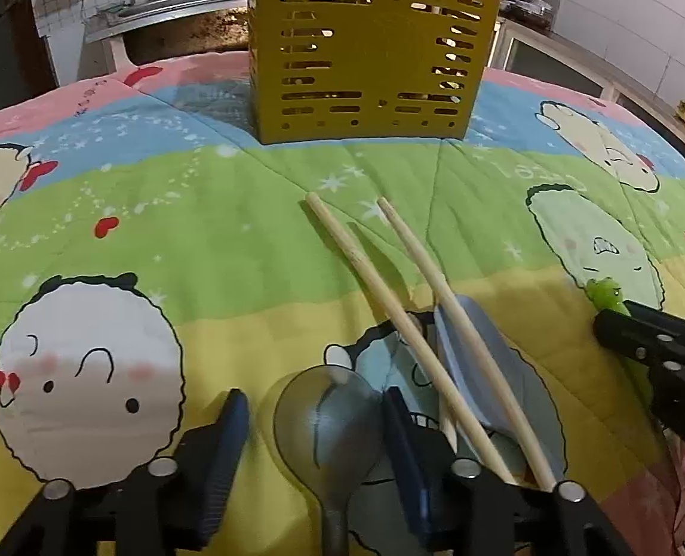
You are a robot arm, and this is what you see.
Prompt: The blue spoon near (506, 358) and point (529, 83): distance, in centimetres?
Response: roughly 39.1 centimetres

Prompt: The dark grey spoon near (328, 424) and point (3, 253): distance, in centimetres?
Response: roughly 19.7 centimetres

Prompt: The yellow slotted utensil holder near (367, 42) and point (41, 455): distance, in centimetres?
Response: roughly 25.6 centimetres

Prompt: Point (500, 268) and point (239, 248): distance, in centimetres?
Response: roughly 12.2 centimetres

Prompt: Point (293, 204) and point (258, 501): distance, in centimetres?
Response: roughly 13.4 centimetres

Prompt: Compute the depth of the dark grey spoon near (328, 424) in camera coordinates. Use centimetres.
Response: roughly 11.4 centimetres

